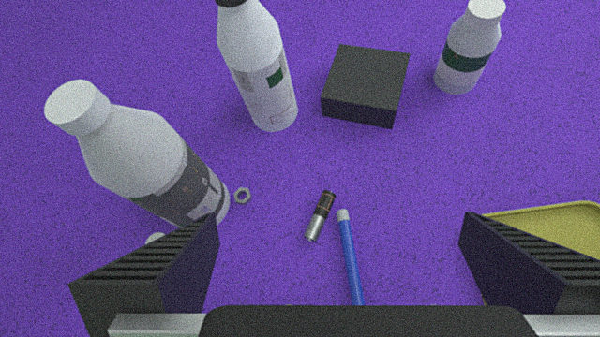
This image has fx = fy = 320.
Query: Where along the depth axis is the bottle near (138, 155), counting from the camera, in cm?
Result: The camera is 20.9 cm from the bottle near (138, 155).
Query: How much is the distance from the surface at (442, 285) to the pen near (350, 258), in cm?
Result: That's roughly 8.2 cm.
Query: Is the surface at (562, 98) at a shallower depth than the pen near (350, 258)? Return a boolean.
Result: False
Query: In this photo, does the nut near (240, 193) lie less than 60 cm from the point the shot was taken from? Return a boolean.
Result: True
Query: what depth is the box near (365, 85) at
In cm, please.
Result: 33.5 cm.
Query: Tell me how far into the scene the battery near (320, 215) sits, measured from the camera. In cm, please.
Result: Roughly 30.5 cm.
